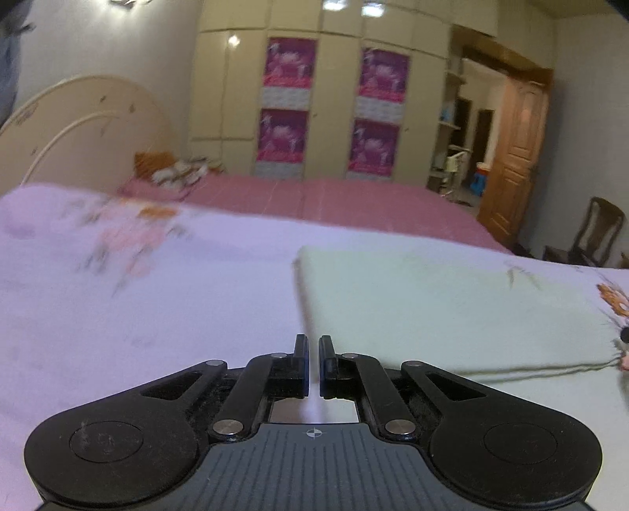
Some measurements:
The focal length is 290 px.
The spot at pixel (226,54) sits 6 feet from the camera.
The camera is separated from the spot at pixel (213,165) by 7 feet.
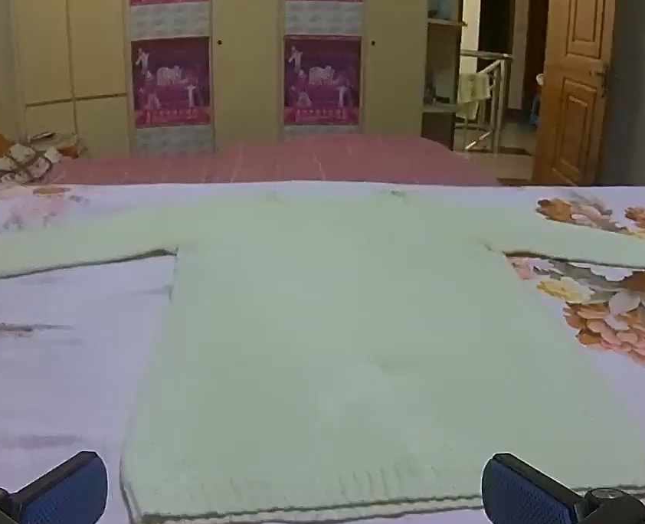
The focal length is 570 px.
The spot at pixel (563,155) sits 12 feet from the camera.
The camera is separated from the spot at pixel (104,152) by 9 feet.
